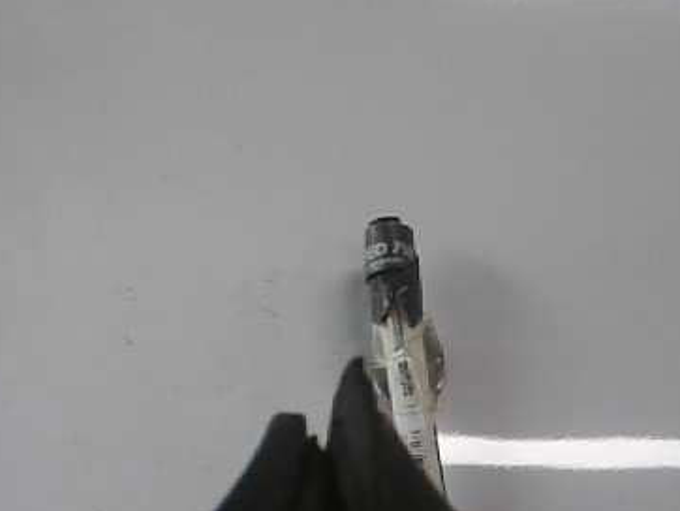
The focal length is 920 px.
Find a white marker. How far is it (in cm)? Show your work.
Position in the image: (402, 339)
Endpoints: (369, 355), (442, 353)
Size in pixels = √((442 − 369)² + (355 − 353)²) = 73 px
Actual size ≈ 2.8 cm
Distance = focal length × actual size / size in pixels = 920 × 2.8 / 73 = 35.3 cm
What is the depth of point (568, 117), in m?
0.398
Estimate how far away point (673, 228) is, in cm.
38.5
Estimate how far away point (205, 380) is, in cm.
36.8
